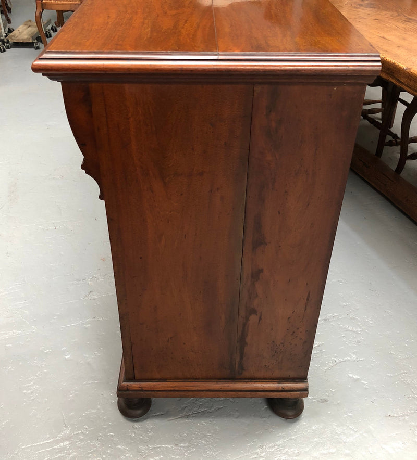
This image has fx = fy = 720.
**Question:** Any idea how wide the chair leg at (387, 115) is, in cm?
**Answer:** 4.2 cm

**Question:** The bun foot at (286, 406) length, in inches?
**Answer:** 3.6 in

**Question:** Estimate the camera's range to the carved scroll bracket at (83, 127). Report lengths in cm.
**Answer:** 138.0 cm

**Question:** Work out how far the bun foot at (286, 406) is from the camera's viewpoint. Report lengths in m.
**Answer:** 1.820 m

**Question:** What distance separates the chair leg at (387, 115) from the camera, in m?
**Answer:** 2.848 m

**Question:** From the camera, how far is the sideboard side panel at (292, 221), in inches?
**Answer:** 59.0 in

